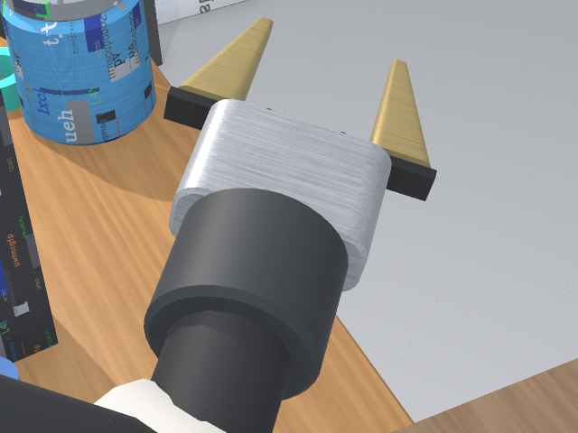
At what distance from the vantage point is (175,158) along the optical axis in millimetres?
816

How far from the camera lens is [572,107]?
2.255 m

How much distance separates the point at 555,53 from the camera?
7.813 ft

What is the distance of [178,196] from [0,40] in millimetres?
423

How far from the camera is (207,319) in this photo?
50.2cm

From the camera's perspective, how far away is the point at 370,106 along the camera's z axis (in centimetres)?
228.5

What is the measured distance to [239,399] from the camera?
0.481 m

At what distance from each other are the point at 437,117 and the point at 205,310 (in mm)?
1780

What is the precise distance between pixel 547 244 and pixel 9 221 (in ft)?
4.770

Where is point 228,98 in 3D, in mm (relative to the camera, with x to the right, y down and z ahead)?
(-27, -52, 595)

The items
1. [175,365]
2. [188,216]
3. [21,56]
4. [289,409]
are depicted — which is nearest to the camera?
[175,365]

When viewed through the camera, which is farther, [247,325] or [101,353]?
[101,353]

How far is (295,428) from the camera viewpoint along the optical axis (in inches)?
25.47

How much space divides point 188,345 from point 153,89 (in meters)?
0.371

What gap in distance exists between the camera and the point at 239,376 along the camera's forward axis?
48.6 centimetres

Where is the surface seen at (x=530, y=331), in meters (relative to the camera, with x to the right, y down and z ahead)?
(0.334, 0.159, 1.859)

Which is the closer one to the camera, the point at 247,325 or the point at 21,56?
the point at 247,325

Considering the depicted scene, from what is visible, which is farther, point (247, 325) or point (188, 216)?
point (188, 216)

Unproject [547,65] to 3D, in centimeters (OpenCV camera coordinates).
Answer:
(45.3, -26.5, 235.5)

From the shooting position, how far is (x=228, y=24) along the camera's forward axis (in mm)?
2508

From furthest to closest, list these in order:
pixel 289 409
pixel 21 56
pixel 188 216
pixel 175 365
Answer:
pixel 21 56 > pixel 289 409 > pixel 188 216 > pixel 175 365

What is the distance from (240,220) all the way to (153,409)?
3.46 inches

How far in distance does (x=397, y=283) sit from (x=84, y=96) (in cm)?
119.2
